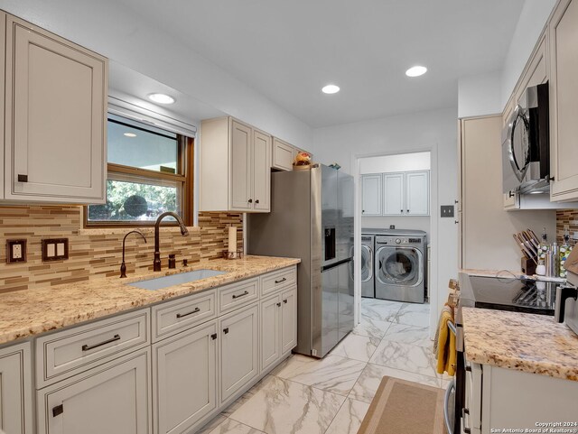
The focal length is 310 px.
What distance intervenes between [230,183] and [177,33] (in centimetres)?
106

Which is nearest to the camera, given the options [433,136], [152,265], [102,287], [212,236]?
[102,287]

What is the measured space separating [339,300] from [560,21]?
2.64m

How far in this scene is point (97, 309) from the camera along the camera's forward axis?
1234 millimetres

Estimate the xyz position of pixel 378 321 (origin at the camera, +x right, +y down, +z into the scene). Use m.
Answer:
(1.10, 1.28, 3.81)

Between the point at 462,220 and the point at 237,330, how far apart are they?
1.87 meters

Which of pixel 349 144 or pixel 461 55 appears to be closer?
pixel 461 55

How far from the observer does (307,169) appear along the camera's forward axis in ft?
9.68

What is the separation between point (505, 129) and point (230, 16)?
65.5 inches

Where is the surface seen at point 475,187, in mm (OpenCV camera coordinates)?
(1422, -227, 2377)

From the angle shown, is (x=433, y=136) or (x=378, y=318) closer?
(x=433, y=136)

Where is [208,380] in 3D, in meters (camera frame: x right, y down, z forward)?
(-0.47, 0.96, 1.82)

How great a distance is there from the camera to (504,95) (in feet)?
7.38

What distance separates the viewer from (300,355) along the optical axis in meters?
2.89

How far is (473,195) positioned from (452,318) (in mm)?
1164

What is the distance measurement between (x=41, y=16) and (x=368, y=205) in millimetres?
4626

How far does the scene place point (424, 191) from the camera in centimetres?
484

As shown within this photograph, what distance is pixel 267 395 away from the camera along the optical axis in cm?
222

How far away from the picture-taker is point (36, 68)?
53.2 inches

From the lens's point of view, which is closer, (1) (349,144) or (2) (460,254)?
(2) (460,254)

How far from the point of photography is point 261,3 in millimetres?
1717

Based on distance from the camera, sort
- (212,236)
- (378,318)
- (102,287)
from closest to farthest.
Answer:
(102,287), (212,236), (378,318)

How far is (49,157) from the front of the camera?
139 centimetres
